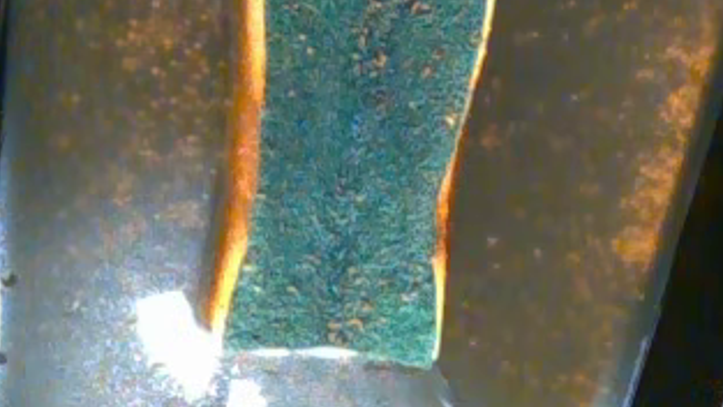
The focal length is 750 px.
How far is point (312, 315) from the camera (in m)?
0.173
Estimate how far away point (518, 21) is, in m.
0.182
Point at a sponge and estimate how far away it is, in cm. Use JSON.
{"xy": [366, 24], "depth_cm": 15.4}
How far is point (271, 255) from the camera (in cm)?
16.7
